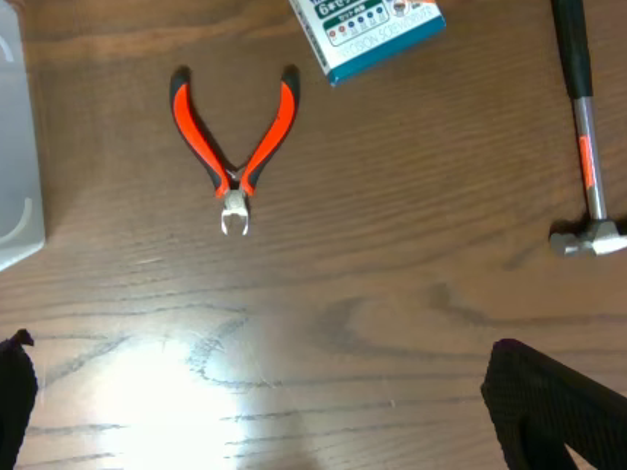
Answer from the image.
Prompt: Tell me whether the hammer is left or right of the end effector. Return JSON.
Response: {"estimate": "right"}

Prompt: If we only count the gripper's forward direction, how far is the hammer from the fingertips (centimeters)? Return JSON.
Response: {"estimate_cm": 19.4}

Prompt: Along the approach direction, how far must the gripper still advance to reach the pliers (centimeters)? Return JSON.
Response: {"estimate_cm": 21.7}

